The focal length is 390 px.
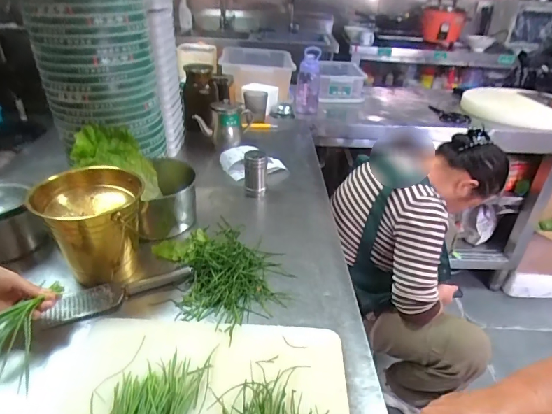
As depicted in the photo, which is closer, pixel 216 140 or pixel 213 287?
pixel 213 287

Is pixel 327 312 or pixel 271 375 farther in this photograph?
pixel 327 312

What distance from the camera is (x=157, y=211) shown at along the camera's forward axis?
2.290ft

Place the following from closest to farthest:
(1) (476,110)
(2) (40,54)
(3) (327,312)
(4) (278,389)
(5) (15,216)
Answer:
(4) (278,389)
(3) (327,312)
(5) (15,216)
(2) (40,54)
(1) (476,110)

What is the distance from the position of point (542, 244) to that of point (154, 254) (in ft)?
5.371

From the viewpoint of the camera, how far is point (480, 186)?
106.4 cm

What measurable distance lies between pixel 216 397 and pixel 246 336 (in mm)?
94

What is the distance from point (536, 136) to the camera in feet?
4.982

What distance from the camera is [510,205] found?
5.438 feet

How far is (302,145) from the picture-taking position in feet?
4.350

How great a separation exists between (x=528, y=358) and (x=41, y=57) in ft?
6.002

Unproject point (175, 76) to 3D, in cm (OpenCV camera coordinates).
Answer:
(-28.1, -36.6, 111.2)

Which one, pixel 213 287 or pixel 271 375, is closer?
pixel 271 375

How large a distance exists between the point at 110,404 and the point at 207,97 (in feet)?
3.255

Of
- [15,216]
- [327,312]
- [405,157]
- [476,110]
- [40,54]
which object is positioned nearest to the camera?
[327,312]

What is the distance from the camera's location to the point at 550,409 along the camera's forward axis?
0.786 feet

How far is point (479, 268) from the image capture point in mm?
1668

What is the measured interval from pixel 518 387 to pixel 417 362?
0.814 metres

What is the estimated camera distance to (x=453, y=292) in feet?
3.925

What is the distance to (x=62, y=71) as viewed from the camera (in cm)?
79.1

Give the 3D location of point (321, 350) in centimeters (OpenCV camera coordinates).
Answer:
(5.7, 18.0, 48.8)

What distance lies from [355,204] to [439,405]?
821 millimetres

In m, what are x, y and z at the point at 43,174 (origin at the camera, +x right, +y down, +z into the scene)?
(-0.598, -0.083, 1.010)
